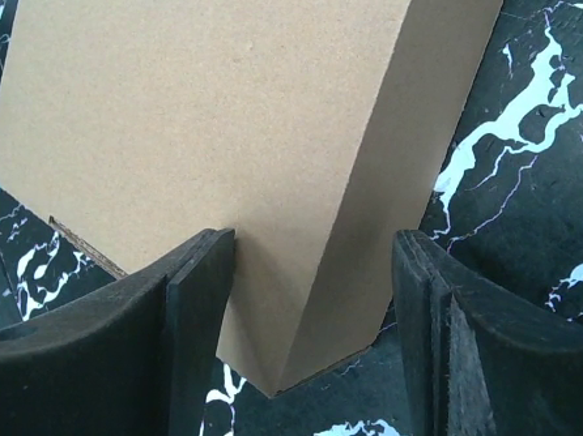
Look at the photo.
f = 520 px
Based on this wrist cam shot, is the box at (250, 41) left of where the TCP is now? Yes.
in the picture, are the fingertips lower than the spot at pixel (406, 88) Yes.
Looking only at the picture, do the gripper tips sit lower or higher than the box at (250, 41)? Lower.
